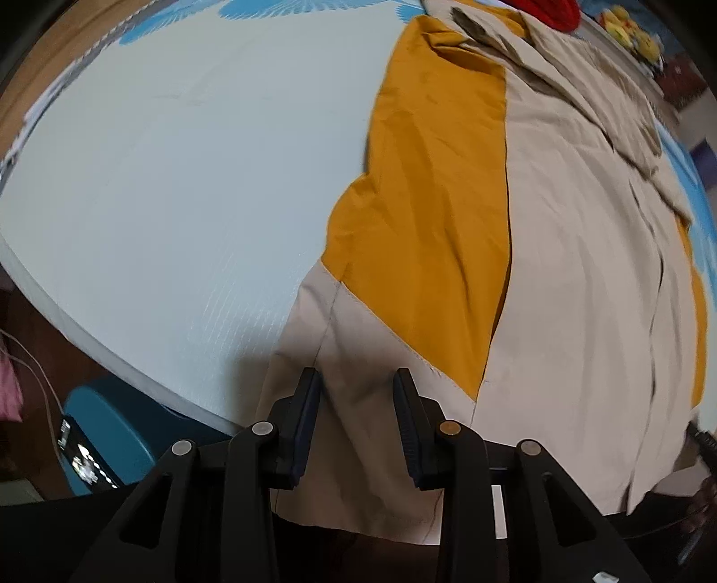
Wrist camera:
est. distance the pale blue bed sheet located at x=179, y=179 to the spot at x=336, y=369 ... 0.15 m
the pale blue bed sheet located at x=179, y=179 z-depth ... 0.13 m
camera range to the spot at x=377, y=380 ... 0.12 m
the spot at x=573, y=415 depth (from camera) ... 0.13 m
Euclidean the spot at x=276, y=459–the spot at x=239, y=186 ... 0.13 m
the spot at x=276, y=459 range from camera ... 0.07 m
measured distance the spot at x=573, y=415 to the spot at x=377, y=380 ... 0.14 m
